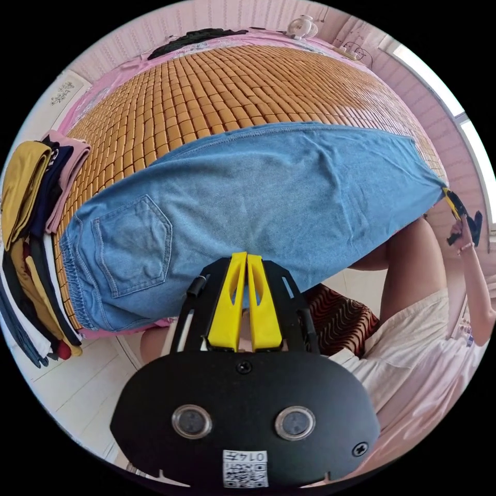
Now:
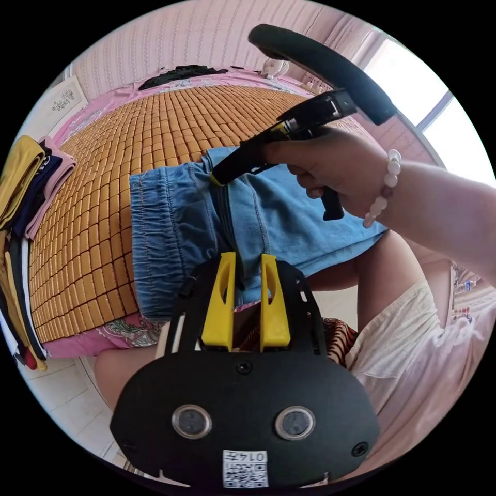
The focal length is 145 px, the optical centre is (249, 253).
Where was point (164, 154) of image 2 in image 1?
[192, 125]
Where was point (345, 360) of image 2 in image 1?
[365, 345]
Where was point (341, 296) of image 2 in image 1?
[366, 273]
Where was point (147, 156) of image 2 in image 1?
[173, 129]
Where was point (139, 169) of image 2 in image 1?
[166, 145]
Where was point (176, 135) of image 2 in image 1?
[203, 102]
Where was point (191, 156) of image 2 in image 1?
[225, 126]
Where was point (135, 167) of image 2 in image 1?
[160, 142]
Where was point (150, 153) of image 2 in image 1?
[176, 125]
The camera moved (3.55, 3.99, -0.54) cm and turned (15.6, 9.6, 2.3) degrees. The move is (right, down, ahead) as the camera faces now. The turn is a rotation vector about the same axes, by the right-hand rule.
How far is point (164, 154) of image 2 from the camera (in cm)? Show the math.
In image 1: (192, 125)
Lens distortion: too large to triangulate
Depth ≈ 25.5 cm
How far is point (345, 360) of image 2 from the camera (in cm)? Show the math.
In image 1: (365, 345)
Lens distortion: too large to triangulate
Depth ≈ 22.1 cm
